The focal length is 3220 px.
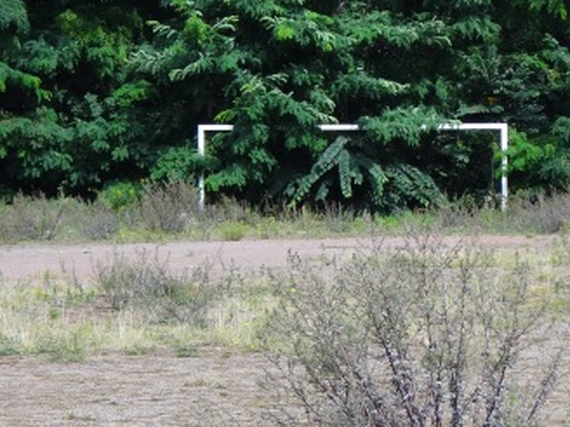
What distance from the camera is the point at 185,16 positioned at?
65495 mm

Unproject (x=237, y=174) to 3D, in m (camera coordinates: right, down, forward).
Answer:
(-0.92, -0.75, 61.74)

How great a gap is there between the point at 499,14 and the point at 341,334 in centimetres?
5383

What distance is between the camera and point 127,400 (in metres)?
21.0

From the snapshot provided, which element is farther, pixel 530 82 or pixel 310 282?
pixel 530 82

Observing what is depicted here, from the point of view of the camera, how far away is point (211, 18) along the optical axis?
6530 centimetres

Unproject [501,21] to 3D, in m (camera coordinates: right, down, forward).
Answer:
(4.60, -4.08, 68.59)

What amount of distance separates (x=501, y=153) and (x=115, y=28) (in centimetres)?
910

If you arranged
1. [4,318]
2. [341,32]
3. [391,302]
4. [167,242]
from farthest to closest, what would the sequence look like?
[341,32]
[167,242]
[4,318]
[391,302]

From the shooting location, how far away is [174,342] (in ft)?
86.7

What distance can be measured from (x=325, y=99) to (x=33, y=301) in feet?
98.4

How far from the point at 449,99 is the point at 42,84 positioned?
27.5 feet

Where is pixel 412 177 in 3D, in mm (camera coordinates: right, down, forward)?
(2510, -700, 63344)

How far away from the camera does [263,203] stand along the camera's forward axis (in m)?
62.2

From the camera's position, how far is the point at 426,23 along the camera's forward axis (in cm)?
6422

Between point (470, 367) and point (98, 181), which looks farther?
point (98, 181)

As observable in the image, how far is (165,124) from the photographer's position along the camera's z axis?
65.6 m

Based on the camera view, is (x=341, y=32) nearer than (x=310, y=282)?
No

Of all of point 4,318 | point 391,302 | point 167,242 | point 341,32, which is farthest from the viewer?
point 341,32

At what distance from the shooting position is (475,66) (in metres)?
66.5

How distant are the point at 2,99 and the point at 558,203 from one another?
17166mm

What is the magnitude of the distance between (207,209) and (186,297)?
83.5ft

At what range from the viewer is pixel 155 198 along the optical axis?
55111mm
